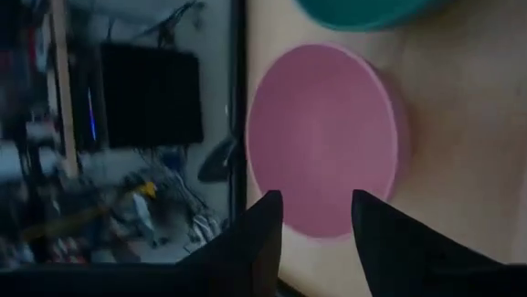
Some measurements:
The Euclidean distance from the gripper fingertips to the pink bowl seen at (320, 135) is 0.178 m.
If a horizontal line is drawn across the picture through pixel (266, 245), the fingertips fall above it.
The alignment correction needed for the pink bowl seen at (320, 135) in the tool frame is 0.014 m right and 0.027 m down.
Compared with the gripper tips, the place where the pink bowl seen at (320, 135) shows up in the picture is higher.
